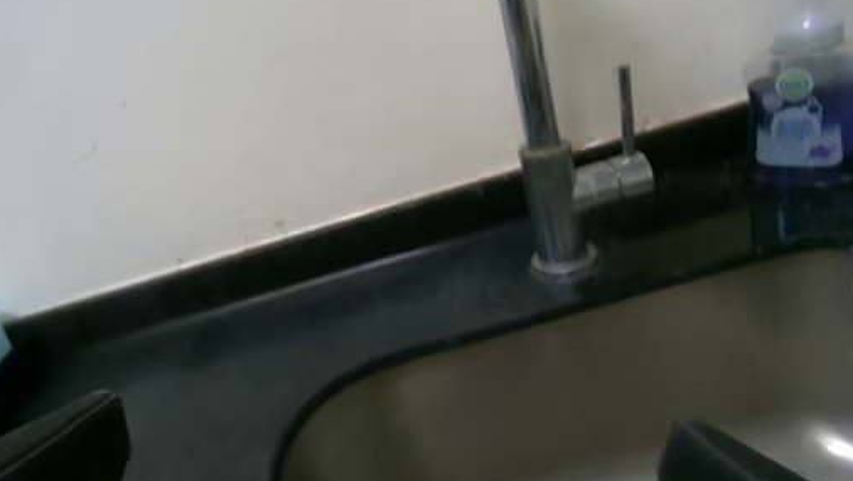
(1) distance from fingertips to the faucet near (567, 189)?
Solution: The faucet near (567, 189) is 32.3 cm away.
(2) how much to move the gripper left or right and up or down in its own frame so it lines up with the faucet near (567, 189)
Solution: Move 11.7 cm to the right and 7.8 cm down.
